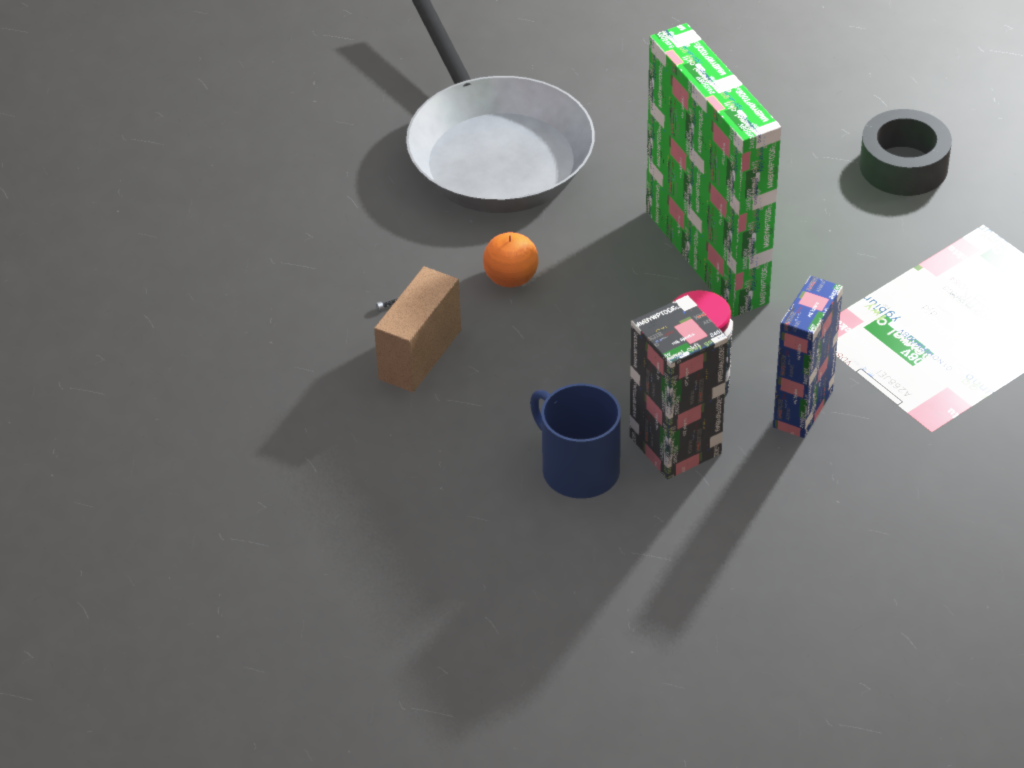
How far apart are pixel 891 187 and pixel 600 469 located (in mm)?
627

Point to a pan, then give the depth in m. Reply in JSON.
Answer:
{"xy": [496, 135], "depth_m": 3.382}

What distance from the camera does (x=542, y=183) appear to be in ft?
10.88

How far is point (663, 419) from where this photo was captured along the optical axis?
290.8 cm

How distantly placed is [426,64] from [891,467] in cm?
91.8

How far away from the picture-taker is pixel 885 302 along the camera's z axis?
315.8 centimetres

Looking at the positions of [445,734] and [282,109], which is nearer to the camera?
[445,734]

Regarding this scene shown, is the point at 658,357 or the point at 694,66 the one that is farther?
the point at 694,66

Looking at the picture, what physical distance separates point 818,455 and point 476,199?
56.5 cm

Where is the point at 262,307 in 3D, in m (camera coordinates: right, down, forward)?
(-0.304, -0.093, 3.177)

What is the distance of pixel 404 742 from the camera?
2722mm

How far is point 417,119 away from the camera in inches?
131.93

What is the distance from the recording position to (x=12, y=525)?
9.652 ft

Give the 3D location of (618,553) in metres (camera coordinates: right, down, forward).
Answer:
(0.118, 0.188, 2.894)

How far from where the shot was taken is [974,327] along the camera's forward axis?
312.5cm

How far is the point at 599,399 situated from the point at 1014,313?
1.807 ft

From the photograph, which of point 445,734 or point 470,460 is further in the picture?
point 470,460

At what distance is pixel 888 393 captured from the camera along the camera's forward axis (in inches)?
120.21
